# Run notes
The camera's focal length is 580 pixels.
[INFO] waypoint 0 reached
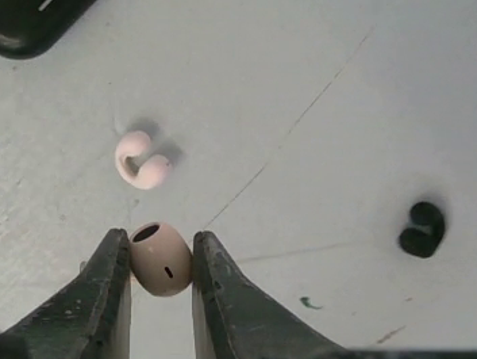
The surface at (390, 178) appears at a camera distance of 289 mm.
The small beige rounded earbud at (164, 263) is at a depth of 139 mm.
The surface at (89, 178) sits 271 mm from the camera.
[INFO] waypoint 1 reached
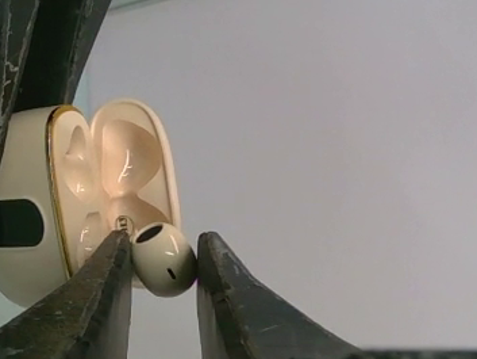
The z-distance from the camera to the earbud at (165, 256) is 137 mm.
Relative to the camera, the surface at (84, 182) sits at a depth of 145 mm.
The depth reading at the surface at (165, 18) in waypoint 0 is 253 mm.
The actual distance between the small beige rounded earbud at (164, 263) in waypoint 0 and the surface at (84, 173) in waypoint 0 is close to 144 mm.
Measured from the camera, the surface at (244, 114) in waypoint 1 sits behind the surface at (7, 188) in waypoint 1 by 717 mm.
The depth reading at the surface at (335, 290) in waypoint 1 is 763 mm.
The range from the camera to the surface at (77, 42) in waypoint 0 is 251 mm.
